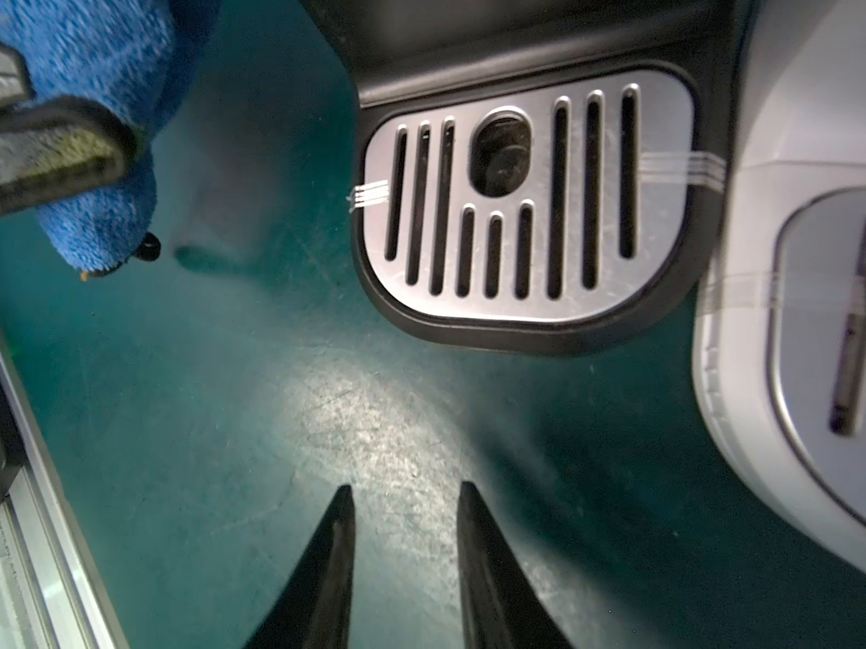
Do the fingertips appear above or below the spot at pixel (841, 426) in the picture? The fingertips appear below the spot at pixel (841, 426) in the picture.
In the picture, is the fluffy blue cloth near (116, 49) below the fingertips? No.
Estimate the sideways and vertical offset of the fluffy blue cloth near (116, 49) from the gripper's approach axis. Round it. To line the gripper up with the fluffy blue cloth near (116, 49) in its own frame, it should move 8 cm left and 10 cm up.
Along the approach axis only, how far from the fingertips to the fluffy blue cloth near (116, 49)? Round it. The forward distance from the fingertips along the tool axis to the fluffy blue cloth near (116, 49) is 6 cm.
